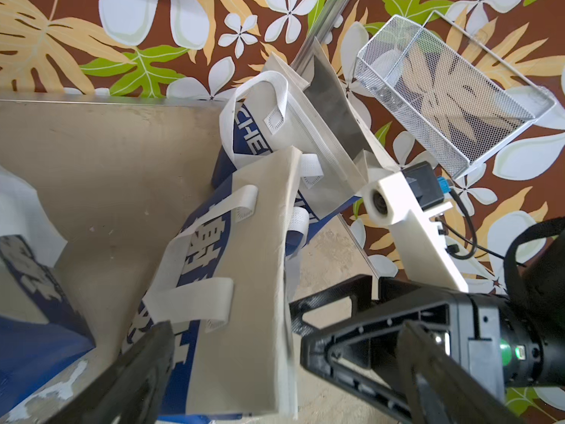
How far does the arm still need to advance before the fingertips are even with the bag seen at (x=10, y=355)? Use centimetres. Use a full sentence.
Along where the gripper points, the separation between its tips and the bag seen at (x=10, y=355) is 5.7 centimetres.
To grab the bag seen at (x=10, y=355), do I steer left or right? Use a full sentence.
Relative to the gripper, the bag seen at (x=10, y=355) is on the left.
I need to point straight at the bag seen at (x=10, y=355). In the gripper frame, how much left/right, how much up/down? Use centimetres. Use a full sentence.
The alignment correction needed for the bag seen at (x=10, y=355) in gripper coordinates is 20.9 centimetres to the left and 10.0 centimetres down.
